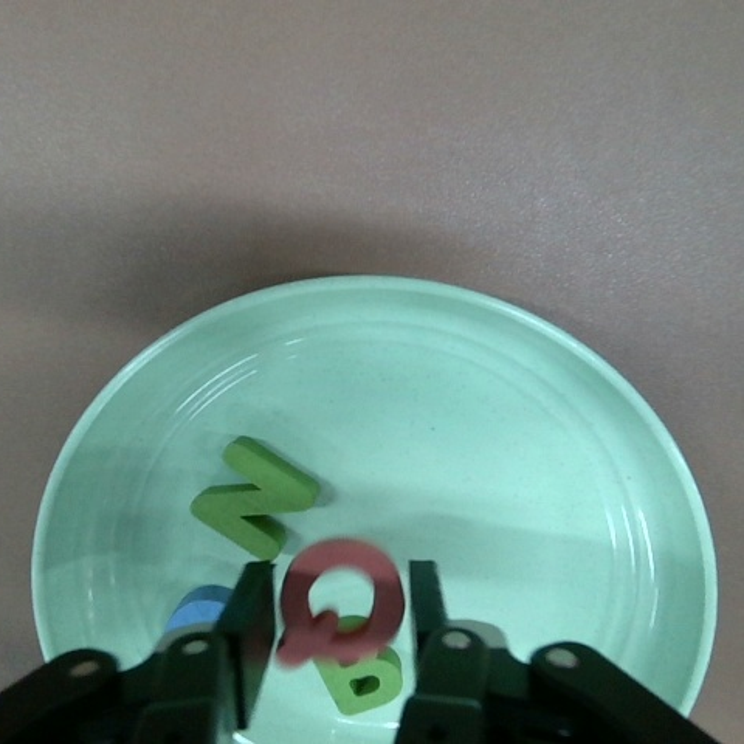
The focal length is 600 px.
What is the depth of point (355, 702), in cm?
19.4
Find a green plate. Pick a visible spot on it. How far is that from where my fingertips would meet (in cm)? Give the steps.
Where the fingertips would meet: at (339, 592), depth ≈ 16.4 cm
Green plate: at (470, 440), depth ≈ 18.0 cm
Forward = object depth - fingertip depth = 18.0 - 16.4 = 1.6 cm
Right of the fingertips ≈ 3.8 cm
Down from the fingertips ≈ -4.0 cm
Straight-line distance = sqrt(forward^2 + right^2 + down^2) = sqrt(1.6^2 + 3.8^2 + (-4.0)^2) = 5.7 cm
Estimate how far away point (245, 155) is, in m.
0.171
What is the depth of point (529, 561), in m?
0.187
